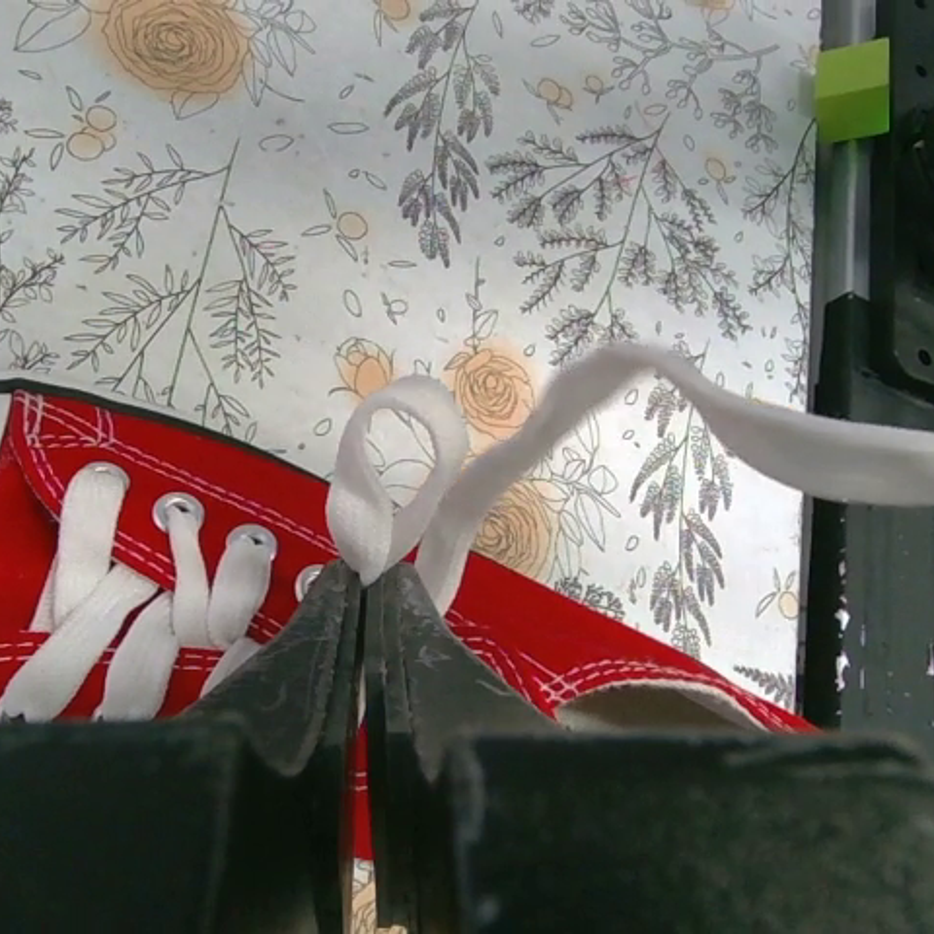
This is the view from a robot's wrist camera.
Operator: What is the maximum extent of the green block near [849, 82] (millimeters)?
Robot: Approx. 36mm.
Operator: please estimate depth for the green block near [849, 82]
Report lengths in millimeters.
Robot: Approx. 324mm.
